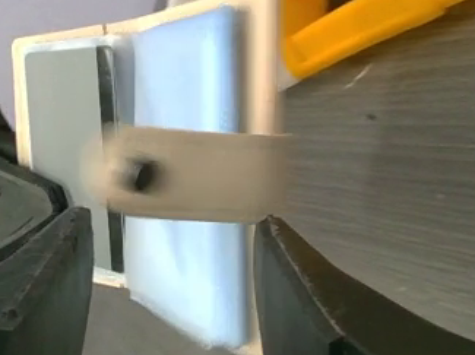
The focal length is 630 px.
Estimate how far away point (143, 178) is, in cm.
14.2
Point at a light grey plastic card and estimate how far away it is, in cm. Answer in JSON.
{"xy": [70, 85], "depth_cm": 24.3}
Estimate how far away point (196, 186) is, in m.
0.145
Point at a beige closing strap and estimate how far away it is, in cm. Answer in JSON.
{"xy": [179, 176], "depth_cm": 14.4}
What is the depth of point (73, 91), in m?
0.242
